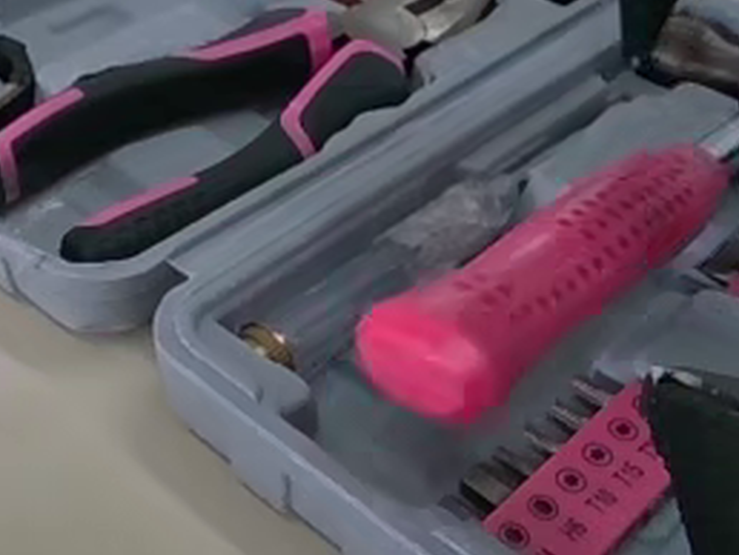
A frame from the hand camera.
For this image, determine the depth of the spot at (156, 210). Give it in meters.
About 0.227 m.
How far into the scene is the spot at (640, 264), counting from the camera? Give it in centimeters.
21.3 cm.
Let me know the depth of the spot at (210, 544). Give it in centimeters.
Depth: 18.5 cm.
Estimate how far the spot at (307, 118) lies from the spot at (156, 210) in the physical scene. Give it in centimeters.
Looks like 4.9 cm.
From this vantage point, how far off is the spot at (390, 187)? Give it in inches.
Close to 9.4 in.
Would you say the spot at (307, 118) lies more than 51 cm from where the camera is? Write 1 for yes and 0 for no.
0
